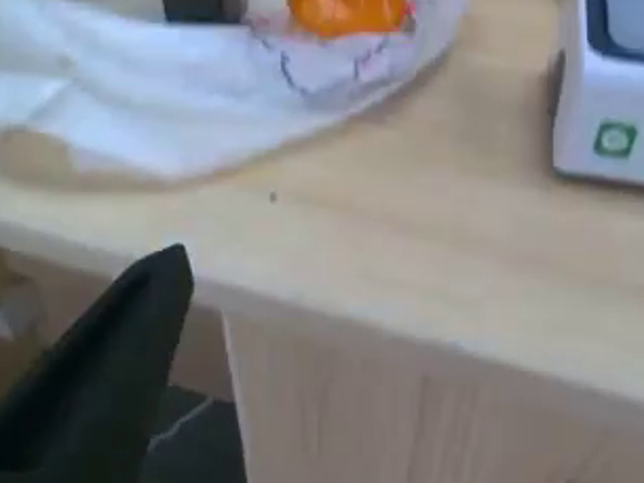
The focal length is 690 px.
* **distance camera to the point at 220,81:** 348 millimetres
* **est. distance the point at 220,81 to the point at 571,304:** 197 millimetres
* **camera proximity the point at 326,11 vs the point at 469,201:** the point at 469,201
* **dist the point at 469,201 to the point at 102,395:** 257 millimetres
